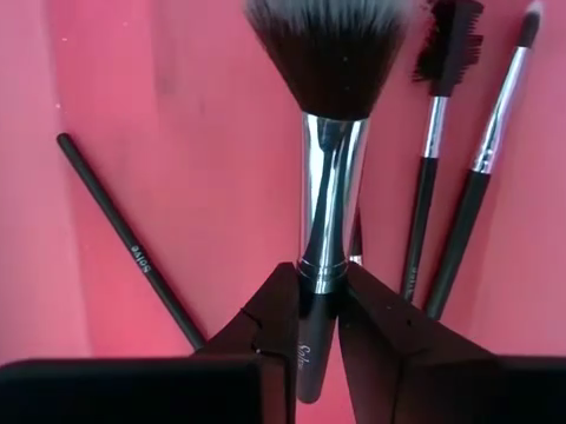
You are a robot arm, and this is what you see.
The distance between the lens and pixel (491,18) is 4.8 inches.
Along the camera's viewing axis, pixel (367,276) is 3.7 inches out.
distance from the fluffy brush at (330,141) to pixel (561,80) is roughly 4.1 inches
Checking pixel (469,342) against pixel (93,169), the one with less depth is pixel (469,342).
